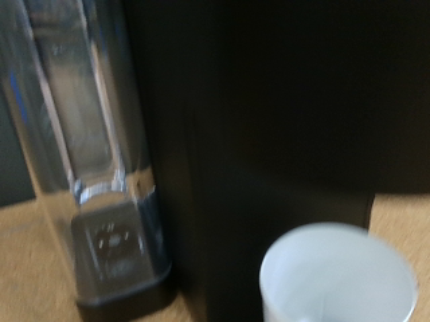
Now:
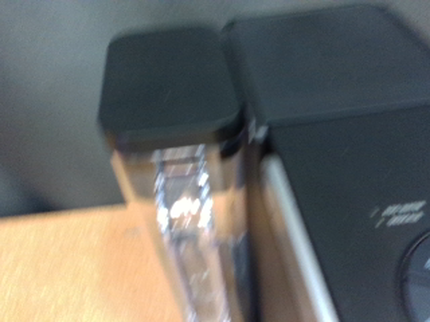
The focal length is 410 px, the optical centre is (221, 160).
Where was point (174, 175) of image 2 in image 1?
out of view
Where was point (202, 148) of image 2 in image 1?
out of view
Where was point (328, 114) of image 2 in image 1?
out of view
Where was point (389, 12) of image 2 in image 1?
out of view
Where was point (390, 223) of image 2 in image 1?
out of view
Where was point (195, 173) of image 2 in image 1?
out of view
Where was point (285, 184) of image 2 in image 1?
out of view
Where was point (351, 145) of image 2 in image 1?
out of view
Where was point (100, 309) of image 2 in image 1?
out of view
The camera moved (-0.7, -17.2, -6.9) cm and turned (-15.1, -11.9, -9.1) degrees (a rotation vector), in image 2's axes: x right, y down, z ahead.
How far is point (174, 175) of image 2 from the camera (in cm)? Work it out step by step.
Same point in image 1: out of view, so can't triangulate
Depth ≈ 22.1 cm
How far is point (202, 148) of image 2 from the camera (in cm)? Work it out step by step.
Same point in image 1: out of view, so can't triangulate
Depth ≈ 21.5 cm
